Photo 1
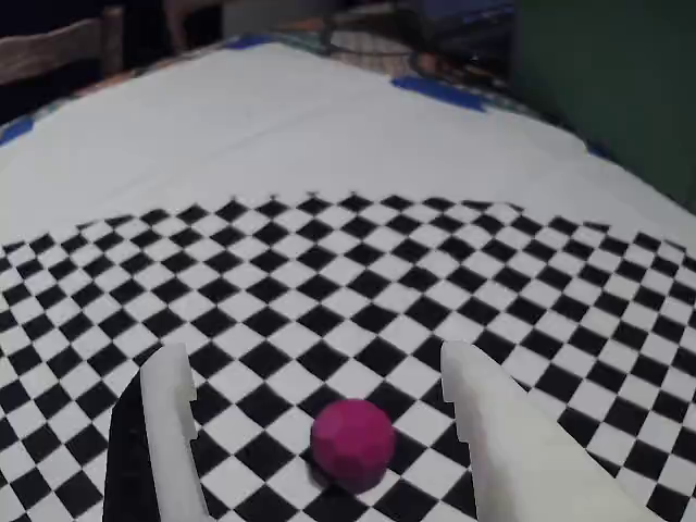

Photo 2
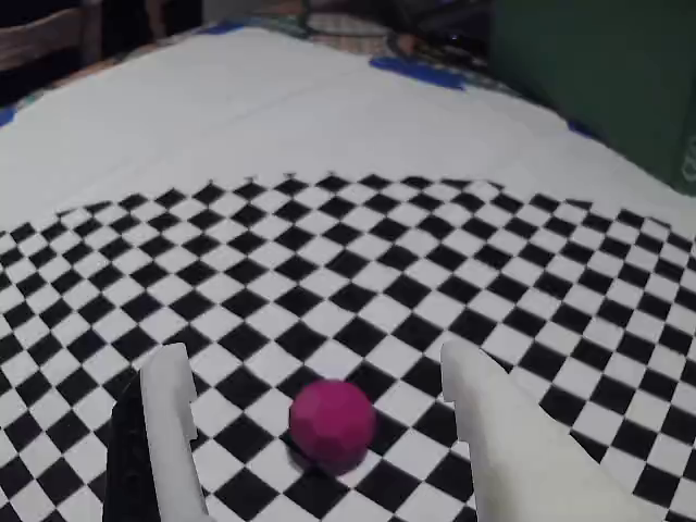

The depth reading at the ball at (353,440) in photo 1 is 21.4 centimeters.
